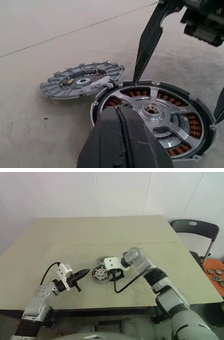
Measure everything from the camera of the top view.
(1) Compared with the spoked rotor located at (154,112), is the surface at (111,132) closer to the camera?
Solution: yes
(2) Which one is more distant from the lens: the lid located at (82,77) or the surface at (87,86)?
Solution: the lid located at (82,77)
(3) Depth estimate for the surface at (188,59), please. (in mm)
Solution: approx. 287 mm
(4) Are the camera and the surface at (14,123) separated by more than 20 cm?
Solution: no
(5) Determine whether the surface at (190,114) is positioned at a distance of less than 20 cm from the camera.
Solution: yes
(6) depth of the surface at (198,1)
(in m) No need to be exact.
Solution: approx. 0.16 m
